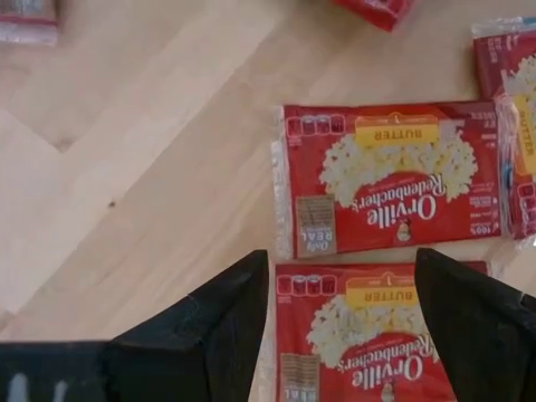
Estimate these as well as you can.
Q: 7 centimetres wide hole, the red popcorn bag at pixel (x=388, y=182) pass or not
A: No
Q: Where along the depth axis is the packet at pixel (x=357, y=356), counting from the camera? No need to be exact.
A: ~25 centimetres
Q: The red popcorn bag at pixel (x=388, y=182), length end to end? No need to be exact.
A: ~17 centimetres
